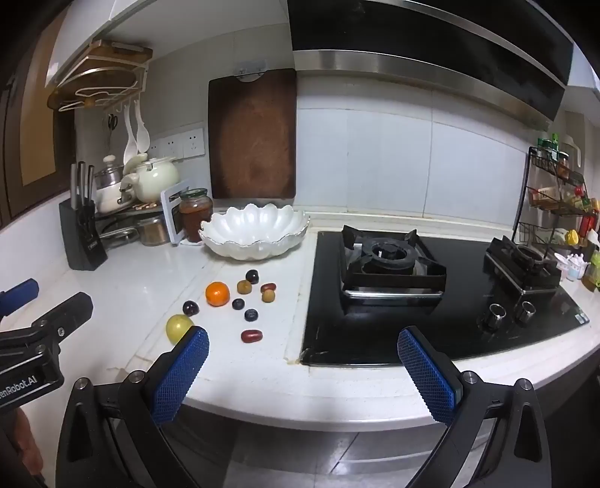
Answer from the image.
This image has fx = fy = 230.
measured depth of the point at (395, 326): 13.2 in
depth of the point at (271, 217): 27.1 in
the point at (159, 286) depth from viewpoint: 17.2 in
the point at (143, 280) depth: 17.9 in
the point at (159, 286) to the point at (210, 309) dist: 6.4 in
